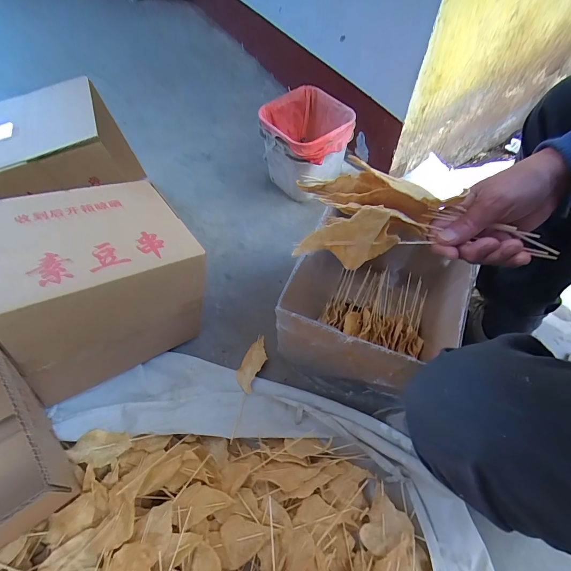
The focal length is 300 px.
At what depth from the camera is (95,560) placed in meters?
0.430

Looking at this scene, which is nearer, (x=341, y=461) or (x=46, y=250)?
(x=46, y=250)

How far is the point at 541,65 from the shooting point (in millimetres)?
825

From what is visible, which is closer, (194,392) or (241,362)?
(194,392)

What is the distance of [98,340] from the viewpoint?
1.637 feet

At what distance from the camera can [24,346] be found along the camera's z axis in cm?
40.2

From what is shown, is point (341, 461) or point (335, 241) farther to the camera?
point (341, 461)

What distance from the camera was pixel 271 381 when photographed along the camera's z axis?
625 mm

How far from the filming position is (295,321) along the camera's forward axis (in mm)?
458

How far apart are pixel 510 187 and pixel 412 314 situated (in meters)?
0.384

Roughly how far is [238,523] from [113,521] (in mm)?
181

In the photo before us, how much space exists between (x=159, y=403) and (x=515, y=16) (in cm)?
108.8

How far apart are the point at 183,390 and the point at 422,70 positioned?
0.819 meters

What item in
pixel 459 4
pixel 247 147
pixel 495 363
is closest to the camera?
pixel 495 363

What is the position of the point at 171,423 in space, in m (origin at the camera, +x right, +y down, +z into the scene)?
(-0.200, 0.243, 0.530)

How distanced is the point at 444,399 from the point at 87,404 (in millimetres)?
628

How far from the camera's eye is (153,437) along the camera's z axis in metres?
0.533

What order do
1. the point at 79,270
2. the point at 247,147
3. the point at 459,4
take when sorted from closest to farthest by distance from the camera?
the point at 79,270
the point at 459,4
the point at 247,147

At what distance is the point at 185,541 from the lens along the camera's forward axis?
0.446 meters

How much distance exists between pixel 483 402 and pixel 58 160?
754 mm

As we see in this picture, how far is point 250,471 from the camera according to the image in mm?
509

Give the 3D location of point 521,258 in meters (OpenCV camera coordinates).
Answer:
(0.223, -0.025, 0.284)

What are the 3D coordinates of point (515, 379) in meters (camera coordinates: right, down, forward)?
(0.141, 0.058, 0.186)
